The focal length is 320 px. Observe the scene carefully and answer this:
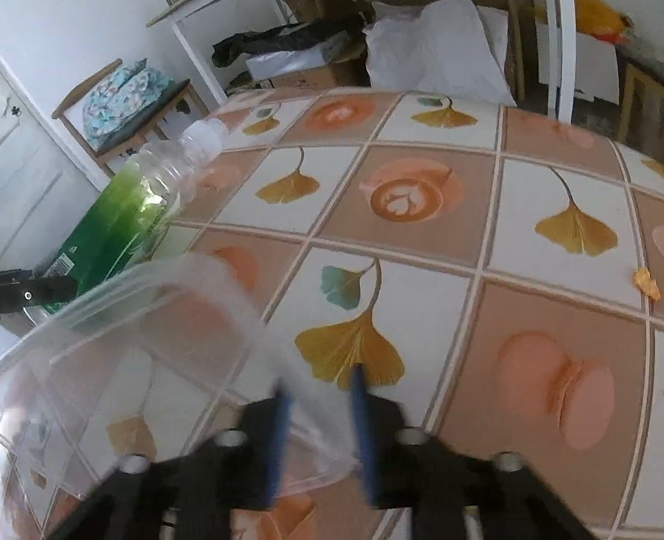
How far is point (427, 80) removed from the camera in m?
0.977

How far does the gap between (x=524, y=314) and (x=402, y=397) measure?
0.067 meters

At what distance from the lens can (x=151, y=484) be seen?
5.5cm

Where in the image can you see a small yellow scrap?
[647,283]

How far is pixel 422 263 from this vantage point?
0.520ft

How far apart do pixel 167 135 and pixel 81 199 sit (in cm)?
61.7

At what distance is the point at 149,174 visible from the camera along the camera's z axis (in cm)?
21.5

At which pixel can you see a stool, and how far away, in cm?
[150, 123], 94.9 cm

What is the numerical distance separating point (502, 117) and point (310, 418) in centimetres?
25.3

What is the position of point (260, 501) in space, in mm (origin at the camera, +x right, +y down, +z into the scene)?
(-16, 51, 57)

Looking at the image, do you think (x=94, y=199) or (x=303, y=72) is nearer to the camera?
(x=303, y=72)

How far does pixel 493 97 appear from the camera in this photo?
959mm

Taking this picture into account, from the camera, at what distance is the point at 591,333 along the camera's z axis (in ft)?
0.357

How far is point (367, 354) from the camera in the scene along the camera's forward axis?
0.139 meters

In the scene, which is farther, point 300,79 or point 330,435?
point 300,79

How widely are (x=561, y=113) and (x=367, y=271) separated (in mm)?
701

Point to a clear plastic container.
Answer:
(127, 362)

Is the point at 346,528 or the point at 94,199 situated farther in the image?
the point at 94,199

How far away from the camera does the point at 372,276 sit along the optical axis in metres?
0.163

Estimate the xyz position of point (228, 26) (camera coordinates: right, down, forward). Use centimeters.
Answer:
(-55.4, -139.6, 138.0)
